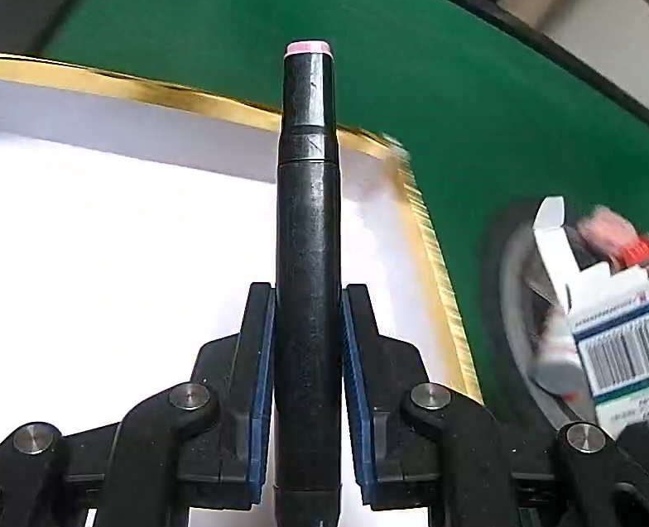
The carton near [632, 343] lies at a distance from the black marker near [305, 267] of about 13.6cm.
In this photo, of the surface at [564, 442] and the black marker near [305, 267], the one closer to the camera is the surface at [564, 442].
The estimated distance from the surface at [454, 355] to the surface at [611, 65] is 185.1cm.
